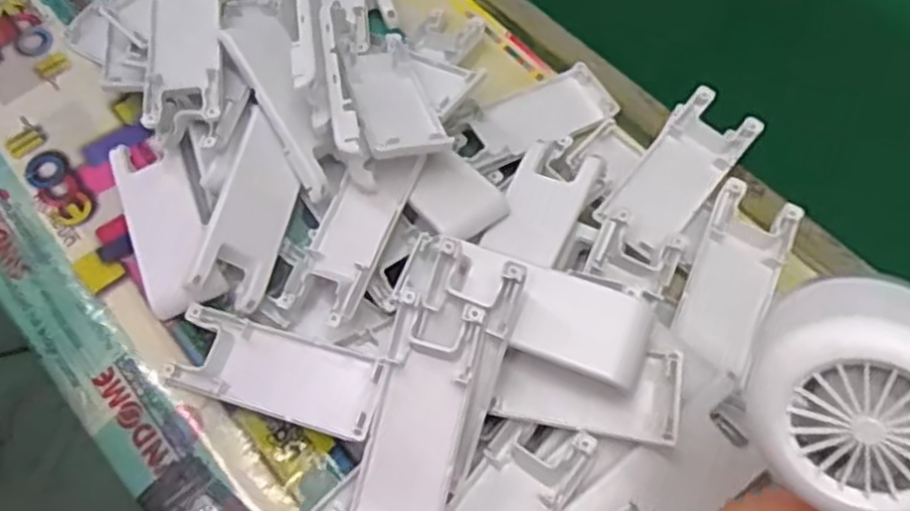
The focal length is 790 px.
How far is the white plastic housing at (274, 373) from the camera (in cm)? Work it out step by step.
Endpoints: (173, 369), (370, 428)
Actual size: about 9.6 cm
Apparent size = sqrt((370 - 173)^2 + (428 - 369)^2) = 206 px
Distance from the camera = focal length * actual size / apparent size = 790 * 9.6 / 206 = 36.8 cm
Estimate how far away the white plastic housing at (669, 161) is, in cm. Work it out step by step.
Endpoints: (752, 117), (645, 254)
Actual size: about 9.3 cm
Apparent size = sqrt((752 - 645)^2 + (254 - 117)^2) = 174 px
Distance from the camera = focal length * actual size / apparent size = 790 * 9.3 / 174 = 42.2 cm
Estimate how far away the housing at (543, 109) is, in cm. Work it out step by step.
Endpoints: (472, 159), (608, 93)
Actual size: about 8.7 cm
Apparent size = sqrt((608 - 472)^2 + (159 - 93)^2) = 151 px
Distance from the camera = focal length * actual size / apparent size = 790 * 8.7 / 151 = 45.5 cm
